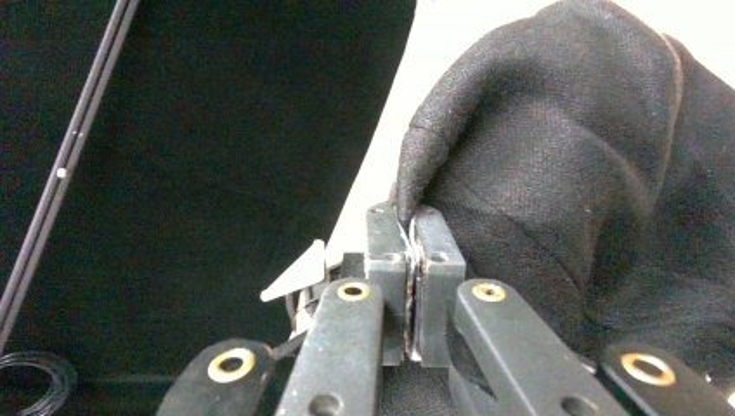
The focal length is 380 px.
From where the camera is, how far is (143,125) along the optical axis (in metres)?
1.042

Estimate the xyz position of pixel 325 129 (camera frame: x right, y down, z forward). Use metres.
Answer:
(-0.148, -0.278, 1.334)

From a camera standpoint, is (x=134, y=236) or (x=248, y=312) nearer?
(x=134, y=236)

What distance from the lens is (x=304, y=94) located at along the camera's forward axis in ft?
4.109

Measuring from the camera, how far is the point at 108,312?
1.174 meters

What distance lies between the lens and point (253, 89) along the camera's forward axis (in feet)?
3.823

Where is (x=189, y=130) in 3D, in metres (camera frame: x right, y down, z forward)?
(-0.523, -0.227, 1.110)

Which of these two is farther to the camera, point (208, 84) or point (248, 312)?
point (248, 312)

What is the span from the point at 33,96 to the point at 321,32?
0.782 meters

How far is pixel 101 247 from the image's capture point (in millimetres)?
1096

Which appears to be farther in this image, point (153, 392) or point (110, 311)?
point (153, 392)

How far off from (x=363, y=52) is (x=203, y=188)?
70.5cm

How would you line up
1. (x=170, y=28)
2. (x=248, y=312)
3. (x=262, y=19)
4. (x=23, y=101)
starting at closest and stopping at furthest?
1. (x=23, y=101)
2. (x=170, y=28)
3. (x=262, y=19)
4. (x=248, y=312)

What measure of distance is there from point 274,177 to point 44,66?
651 millimetres

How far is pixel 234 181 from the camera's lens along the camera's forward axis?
1231 mm

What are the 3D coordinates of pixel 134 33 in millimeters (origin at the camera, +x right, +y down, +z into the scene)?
(-598, -447, 961)

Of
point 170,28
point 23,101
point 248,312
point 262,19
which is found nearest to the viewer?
point 23,101

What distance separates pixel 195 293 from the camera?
1300 millimetres

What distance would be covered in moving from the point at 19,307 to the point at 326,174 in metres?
0.946

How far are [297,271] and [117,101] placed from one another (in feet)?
2.899

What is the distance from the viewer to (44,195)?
933 mm

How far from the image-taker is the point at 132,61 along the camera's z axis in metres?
0.979

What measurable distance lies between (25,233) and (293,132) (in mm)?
775
